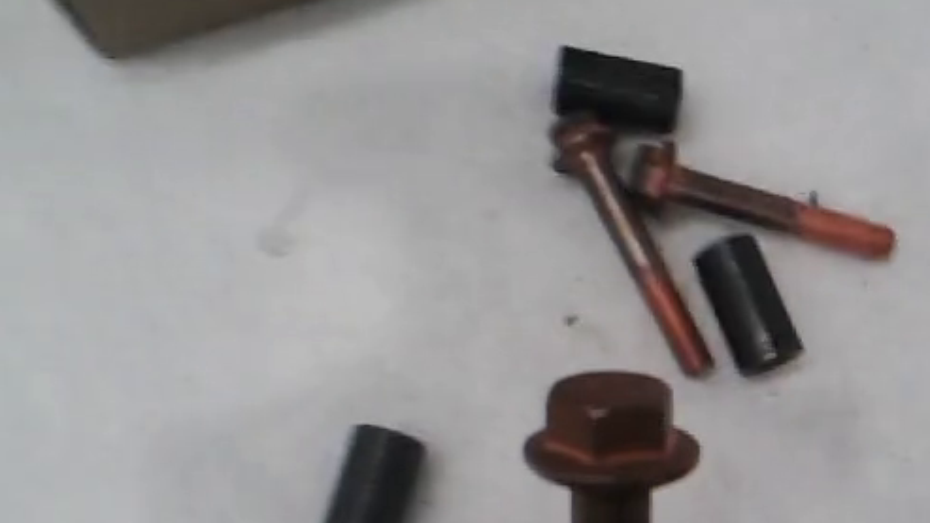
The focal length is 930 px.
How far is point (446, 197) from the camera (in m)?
0.268
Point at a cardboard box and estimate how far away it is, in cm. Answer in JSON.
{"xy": [134, 0], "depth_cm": 24.7}
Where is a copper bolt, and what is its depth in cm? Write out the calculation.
Position in the image: (659, 176)
Edges: (635, 165), (892, 232)
Apparent size = √((892 − 635)² + (232 − 165)²) = 266 px
True size ≈ 7.9 cm
Distance from the camera = focal length × true size ÷ apparent size = 930 × 7.9 ÷ 266 = 27.6 cm
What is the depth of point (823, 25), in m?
0.304
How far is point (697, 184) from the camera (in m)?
0.268
